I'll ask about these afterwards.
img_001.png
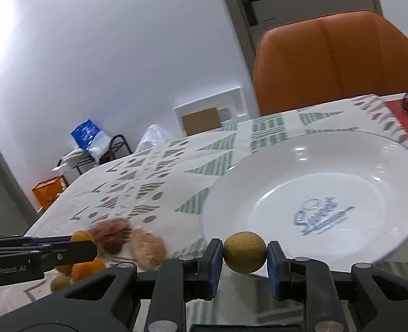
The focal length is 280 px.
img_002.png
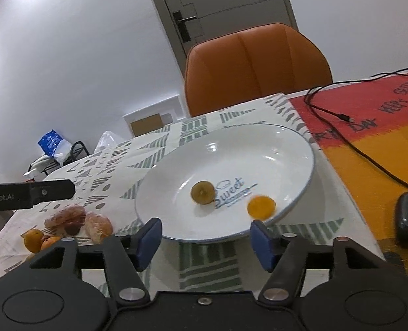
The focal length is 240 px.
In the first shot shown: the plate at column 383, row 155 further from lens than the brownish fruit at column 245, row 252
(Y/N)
Y
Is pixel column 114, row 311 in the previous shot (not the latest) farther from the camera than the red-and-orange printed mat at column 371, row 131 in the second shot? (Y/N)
N
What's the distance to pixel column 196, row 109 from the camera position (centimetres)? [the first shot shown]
179.4 centimetres
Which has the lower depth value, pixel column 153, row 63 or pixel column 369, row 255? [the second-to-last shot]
pixel column 369, row 255
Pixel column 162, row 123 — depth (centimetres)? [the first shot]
193.2 centimetres
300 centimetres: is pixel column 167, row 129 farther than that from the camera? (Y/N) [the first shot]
N
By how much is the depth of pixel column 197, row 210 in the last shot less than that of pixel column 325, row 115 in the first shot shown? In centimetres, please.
15.6 centimetres
